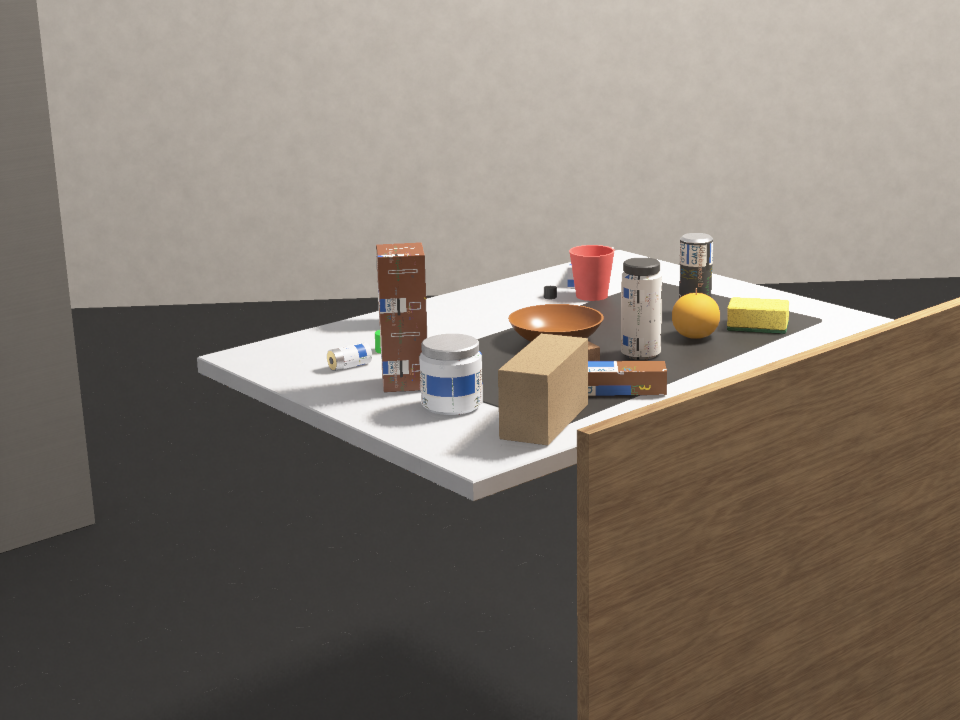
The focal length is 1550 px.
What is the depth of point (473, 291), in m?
2.727
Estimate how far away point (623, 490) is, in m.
1.780
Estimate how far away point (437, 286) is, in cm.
605.2
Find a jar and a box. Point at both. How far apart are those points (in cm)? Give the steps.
Jar: pixel (641, 308), depth ≈ 231.6 cm
Box: pixel (401, 313), depth ≈ 220.0 cm
Offset across the image ≈ 35.3 cm
Depth offset = 231.6 − 220.0 = 11.6 cm
Distance = √(offset across the image² + depth offset²) = √(35.3² + 11.6²) = 37.2 cm
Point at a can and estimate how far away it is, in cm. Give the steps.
Pixel: (695, 264)
Edges: (696, 233), (696, 287)
Apparent size = 287 − 233 = 54 px
Actual size ≈ 8.8 cm
Depth = focal length × actual size ÷ apparent size = 1550 × 8.8 ÷ 54 = 252.6 cm
